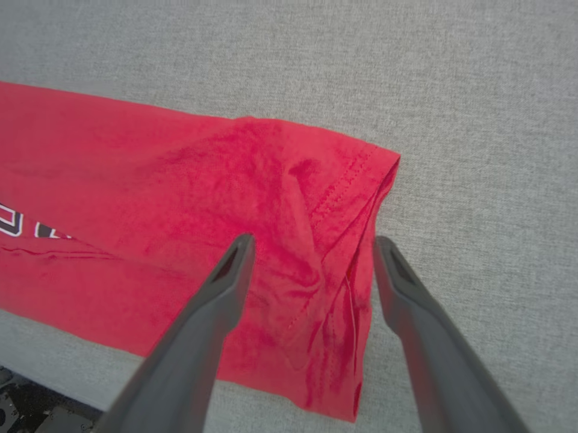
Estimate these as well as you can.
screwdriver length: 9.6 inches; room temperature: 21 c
checking depth order, the point at (x=24, y=49) or the point at (x=524, y=102) nearer the camera?
point at (x=524, y=102)
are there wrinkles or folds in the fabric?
yes, the fabric has several folds and creases.
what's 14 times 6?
it's 84
Distance of the garment at (x=157, y=181) from the lens? (Unit: cm)
18.1
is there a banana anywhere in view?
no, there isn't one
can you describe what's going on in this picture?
a red piece of fabric, likely a garment, is lying loosely folded on a grey surface, with some black and white print showing at the left. two dark gripper fingers reach in from the bottom of the view. something dark is partly visible in the bottom left corner.
Which is farther out, the point at (x=249, y=69) or the point at (x=248, y=183)?
point at (x=249, y=69)
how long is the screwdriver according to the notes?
the screwdriver is 9.6 inches long.
Please tell me the depth of the point at (x=525, y=196) as seen from the camera. (Unit: cm)
14.1
